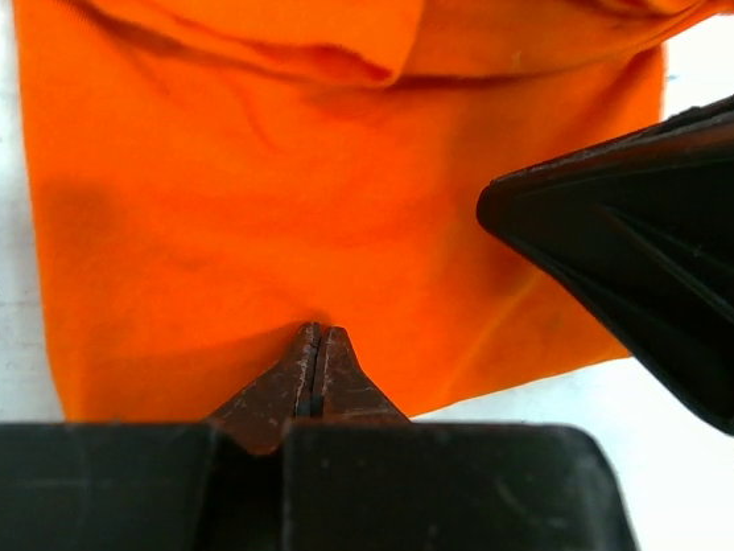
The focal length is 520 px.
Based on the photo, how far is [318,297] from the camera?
0.151m

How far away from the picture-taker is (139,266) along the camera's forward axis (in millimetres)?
133

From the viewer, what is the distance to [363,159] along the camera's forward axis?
15.4cm

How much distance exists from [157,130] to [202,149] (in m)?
0.012

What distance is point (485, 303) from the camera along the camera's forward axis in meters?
0.167

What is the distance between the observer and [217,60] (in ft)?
0.445

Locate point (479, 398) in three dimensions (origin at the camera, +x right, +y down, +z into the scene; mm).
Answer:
(43, 47, 199)

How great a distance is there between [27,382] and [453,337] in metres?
0.125

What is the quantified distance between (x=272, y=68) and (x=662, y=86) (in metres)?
0.141

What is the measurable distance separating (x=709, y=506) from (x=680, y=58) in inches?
8.71

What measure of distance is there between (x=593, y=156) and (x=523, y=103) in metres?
0.054

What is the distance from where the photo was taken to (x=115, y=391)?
5.21 inches

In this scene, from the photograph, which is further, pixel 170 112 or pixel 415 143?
pixel 415 143

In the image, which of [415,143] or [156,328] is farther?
[415,143]

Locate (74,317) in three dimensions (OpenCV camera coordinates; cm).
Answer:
(-7.4, 1.1, 12.7)

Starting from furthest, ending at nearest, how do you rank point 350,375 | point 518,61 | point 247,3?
1. point 518,61
2. point 247,3
3. point 350,375

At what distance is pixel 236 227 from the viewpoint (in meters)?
0.143

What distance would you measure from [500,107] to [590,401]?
136 millimetres

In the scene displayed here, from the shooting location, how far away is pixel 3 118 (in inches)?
5.06

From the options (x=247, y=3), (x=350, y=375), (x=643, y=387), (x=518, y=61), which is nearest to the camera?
(x=350, y=375)

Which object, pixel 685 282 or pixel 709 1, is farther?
pixel 709 1

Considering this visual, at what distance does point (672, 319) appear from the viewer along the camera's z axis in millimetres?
121

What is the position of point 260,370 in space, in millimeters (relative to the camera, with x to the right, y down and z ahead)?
(-31, 27, 148)
